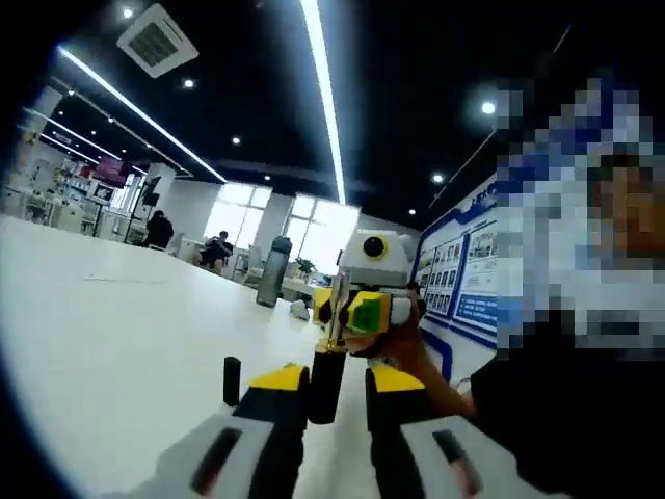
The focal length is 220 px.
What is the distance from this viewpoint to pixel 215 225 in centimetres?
478.7

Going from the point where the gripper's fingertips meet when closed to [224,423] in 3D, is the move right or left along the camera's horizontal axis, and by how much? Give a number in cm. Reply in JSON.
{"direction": "left", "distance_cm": 3.5}

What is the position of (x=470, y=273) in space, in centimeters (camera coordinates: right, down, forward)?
(147.2, 11.6, 208.9)

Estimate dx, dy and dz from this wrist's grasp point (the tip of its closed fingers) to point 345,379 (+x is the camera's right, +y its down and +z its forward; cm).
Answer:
(1.8, 14.2, 20.2)

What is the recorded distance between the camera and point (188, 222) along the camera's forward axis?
4.680 meters

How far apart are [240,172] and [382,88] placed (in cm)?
385.1

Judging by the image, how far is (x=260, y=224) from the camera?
4.823 metres

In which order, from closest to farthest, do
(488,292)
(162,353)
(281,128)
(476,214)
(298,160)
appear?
(162,353)
(488,292)
(476,214)
(281,128)
(298,160)

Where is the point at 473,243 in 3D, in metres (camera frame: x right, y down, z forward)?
(1.591, -0.227, 2.184)

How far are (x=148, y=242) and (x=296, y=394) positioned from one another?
3.632m

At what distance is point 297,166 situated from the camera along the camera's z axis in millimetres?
3803

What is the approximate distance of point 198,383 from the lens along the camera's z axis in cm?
18.0

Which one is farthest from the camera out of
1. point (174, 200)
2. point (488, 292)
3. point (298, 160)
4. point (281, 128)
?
point (174, 200)

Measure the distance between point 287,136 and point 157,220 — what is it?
2.396 metres

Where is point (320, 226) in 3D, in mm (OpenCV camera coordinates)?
(-348, -818, 4774)

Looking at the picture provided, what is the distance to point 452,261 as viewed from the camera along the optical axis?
263.6 centimetres

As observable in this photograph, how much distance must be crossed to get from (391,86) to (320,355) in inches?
96.65

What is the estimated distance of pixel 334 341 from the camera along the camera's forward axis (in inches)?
4.45

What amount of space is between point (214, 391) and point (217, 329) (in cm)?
19.7

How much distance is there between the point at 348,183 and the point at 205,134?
9.838ft

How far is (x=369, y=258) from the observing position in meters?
0.227

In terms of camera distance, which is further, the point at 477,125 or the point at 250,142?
the point at 250,142

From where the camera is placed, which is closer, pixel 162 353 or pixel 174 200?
pixel 162 353

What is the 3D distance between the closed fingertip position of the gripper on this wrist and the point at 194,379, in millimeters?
184

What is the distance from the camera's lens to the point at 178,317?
31.9 centimetres

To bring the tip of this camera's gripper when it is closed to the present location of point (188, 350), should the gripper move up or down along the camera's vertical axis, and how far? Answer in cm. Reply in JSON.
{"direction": "down", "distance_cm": 7.0}

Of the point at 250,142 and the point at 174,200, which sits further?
the point at 174,200
